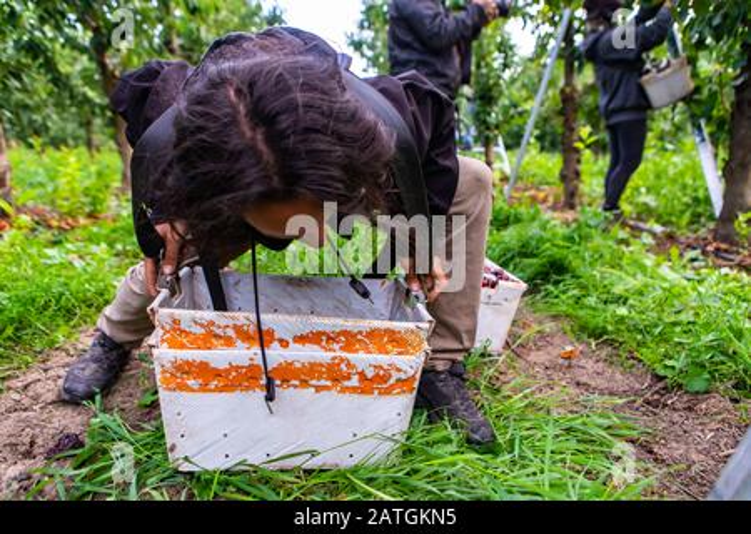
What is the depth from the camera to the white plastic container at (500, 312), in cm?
169.4
